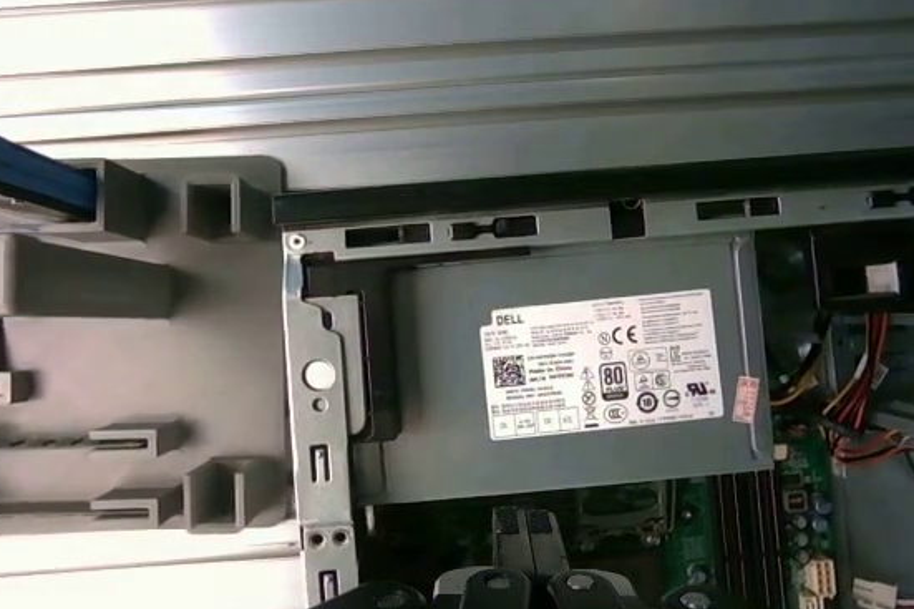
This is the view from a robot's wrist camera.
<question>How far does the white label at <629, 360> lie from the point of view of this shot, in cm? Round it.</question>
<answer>Close to 22 centimetres.</answer>
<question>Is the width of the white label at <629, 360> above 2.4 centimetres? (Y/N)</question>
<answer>Y.</answer>
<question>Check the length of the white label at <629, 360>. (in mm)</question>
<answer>I'd put the white label at <629, 360> at 77 millimetres.</answer>
